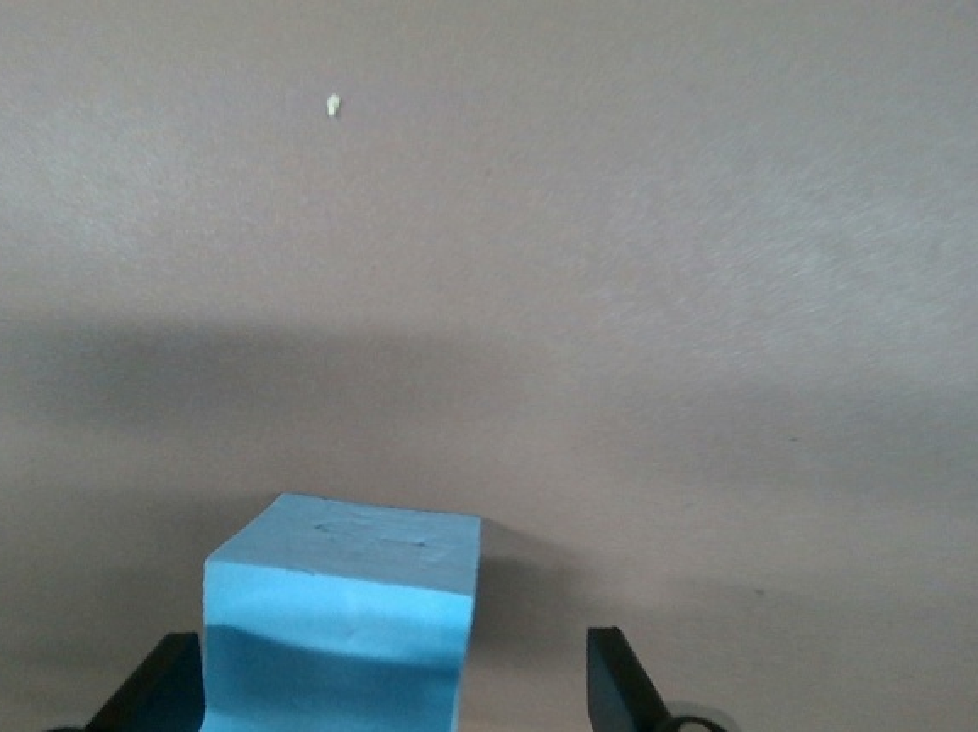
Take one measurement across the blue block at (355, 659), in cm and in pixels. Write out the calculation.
True span: about 5.7 cm
Edges: (205, 641), (460, 673)
Apparent span = sqrt((460 - 205)^2 + (673 - 641)^2) = 257 px
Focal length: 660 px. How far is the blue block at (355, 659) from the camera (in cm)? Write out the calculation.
Depth = focal length * true span / apparent span = 660 * 5.7 / 257 = 14.6 cm
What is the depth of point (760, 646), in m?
0.197
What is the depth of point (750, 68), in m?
0.175
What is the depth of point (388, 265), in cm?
19.1
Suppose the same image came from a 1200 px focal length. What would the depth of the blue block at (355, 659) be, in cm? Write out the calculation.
Depth = focal length * true span / apparent span = 1200 * 5.7 / 257 = 26.6 cm
